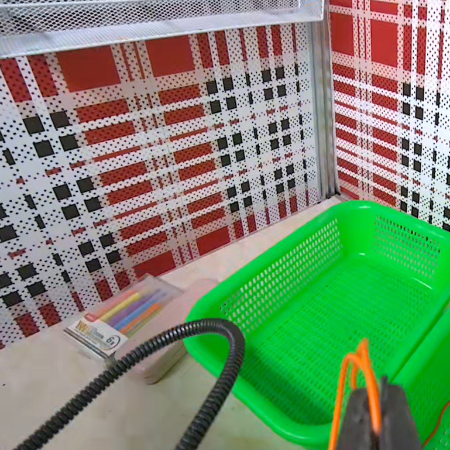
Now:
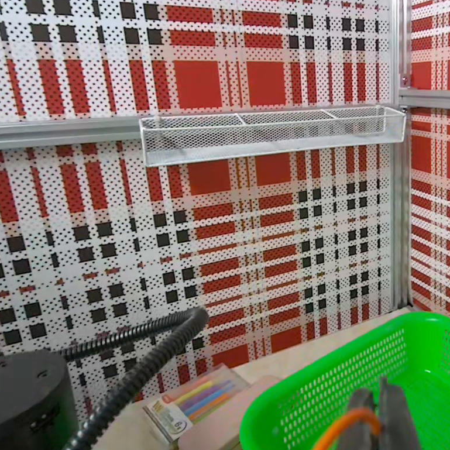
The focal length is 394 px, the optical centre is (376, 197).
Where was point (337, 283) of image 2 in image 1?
[262, 179]
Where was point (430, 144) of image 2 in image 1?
[353, 22]
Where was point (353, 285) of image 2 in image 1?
[279, 179]
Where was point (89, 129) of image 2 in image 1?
out of view
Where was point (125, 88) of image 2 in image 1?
out of view
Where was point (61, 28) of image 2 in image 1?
out of view
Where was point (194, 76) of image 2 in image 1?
out of view
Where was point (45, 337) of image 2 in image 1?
out of view
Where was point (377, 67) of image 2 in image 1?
out of view
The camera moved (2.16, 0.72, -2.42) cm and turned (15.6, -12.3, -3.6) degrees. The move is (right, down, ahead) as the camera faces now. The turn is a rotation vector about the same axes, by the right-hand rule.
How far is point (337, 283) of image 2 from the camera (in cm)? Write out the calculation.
In image 1: (262, 179)
Lens distortion: small, but non-square pixels can throw off triangulation
Depth ~ 89.3 cm
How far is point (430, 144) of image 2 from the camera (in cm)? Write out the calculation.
In image 1: (353, 22)
Lens distortion: small, but non-square pixels can throw off triangulation
Depth ~ 81.6 cm
